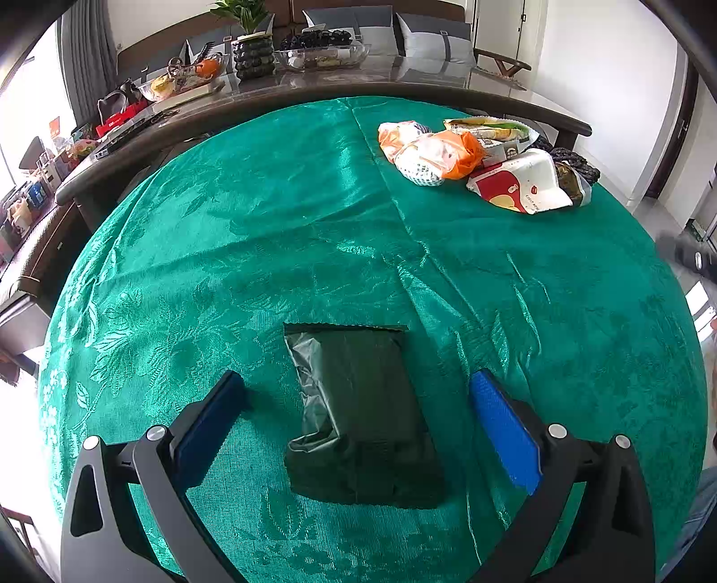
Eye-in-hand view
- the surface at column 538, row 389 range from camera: 104 millimeters.
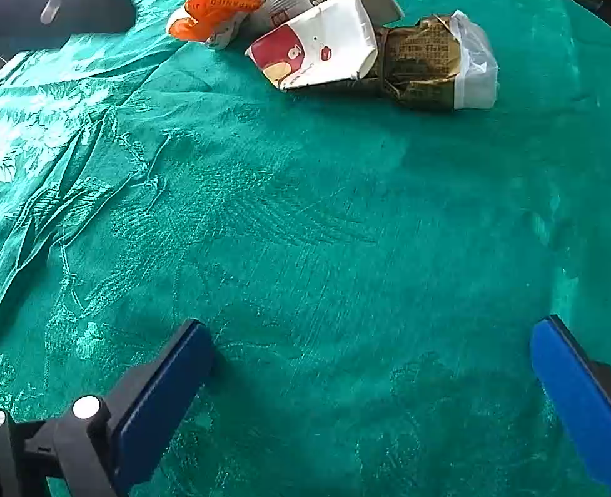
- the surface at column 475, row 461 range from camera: 86 millimeters.
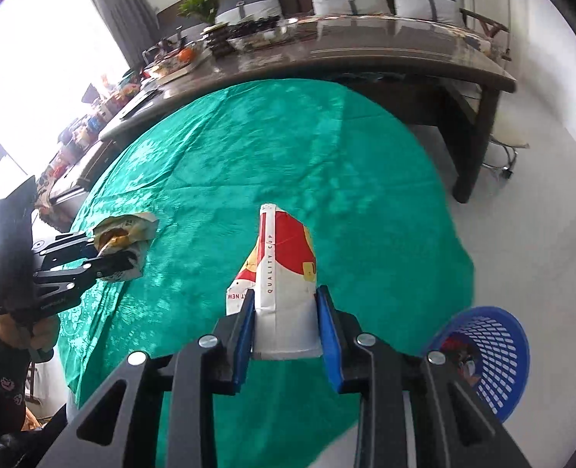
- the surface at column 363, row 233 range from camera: 204 millimeters.
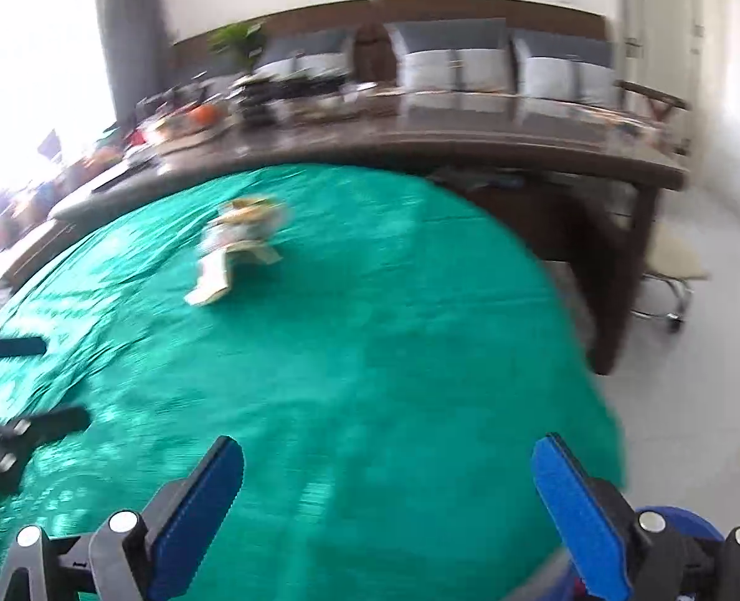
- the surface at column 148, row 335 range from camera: 266 millimeters.
